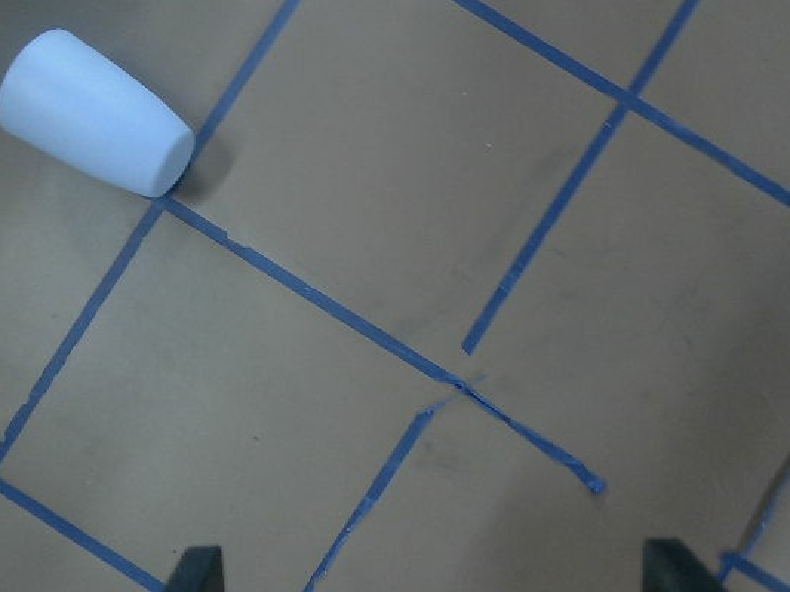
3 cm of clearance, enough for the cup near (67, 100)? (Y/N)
N.

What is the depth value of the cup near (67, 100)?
Approximately 43.2 cm.

